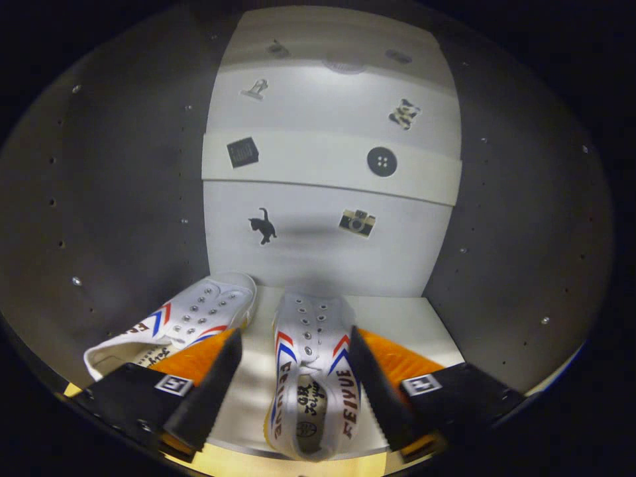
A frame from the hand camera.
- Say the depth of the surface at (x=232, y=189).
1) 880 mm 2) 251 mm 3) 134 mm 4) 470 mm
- 2)
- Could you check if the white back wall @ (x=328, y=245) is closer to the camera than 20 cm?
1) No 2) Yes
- 1)
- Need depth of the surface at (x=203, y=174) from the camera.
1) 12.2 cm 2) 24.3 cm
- 2)
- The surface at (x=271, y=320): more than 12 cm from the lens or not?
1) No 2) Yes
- 2)
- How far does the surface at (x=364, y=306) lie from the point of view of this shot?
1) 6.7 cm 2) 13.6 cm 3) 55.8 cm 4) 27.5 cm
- 4)
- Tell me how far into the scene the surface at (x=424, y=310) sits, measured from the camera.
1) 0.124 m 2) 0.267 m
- 2)
